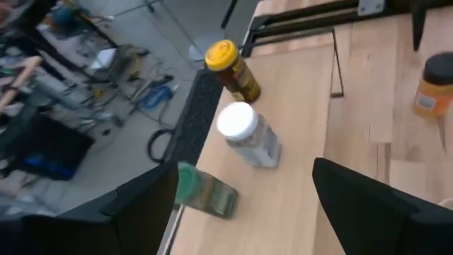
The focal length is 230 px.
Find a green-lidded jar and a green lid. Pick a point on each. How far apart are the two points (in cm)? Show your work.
Green-lidded jar: at (205, 194), depth ≈ 25.5 cm
Green lid: at (187, 183), depth ≈ 24.5 cm
Difference in the image plane ≈ 2.3 cm
Depth difference = 25.5 − 24.5 = 1.0 cm
Total distance = √(difference in the image plane² + depth difference²) = √(2.3² + 1.0²) = 2.5 cm
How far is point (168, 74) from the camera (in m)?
2.21
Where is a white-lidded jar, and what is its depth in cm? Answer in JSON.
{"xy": [243, 126], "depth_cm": 24.9}
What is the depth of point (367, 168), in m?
0.40
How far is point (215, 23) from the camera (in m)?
2.26
